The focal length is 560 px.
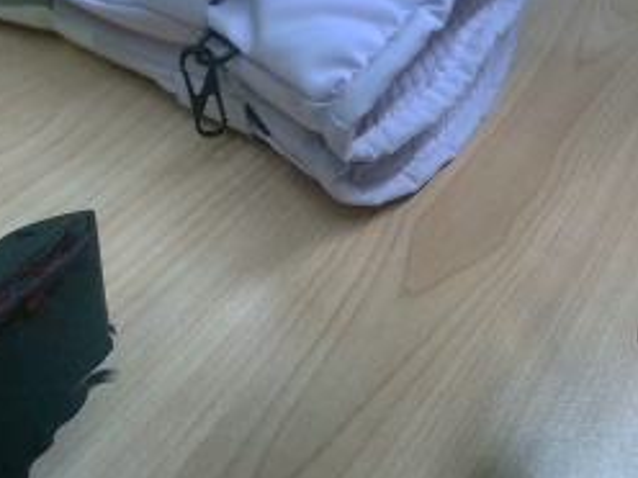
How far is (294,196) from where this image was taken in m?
0.16

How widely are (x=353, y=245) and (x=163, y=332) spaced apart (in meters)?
0.05

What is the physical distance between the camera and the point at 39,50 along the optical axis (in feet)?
0.69

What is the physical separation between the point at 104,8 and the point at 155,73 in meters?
0.03

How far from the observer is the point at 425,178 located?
16.4cm

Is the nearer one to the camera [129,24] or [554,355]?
[554,355]

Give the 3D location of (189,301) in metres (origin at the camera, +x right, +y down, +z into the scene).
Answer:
(-0.033, 0.016, 0.141)

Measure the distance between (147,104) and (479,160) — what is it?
11.2cm

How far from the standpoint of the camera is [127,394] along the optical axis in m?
0.13

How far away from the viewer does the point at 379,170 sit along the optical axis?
0.15 m

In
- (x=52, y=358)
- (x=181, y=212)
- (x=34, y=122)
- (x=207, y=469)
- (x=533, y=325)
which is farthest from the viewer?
(x=34, y=122)

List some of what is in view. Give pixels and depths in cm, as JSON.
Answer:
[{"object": "folded cuffs", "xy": [343, 24], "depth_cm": 12.4}, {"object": "small black clip", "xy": [207, 88], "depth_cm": 15.5}]

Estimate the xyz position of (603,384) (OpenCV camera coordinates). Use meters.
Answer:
(0.065, 0.033, 0.129)

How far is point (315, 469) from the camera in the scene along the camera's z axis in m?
0.12

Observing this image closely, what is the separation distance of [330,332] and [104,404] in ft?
0.17

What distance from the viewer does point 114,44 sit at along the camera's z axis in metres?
0.18

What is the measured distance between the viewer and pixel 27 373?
0.221 ft
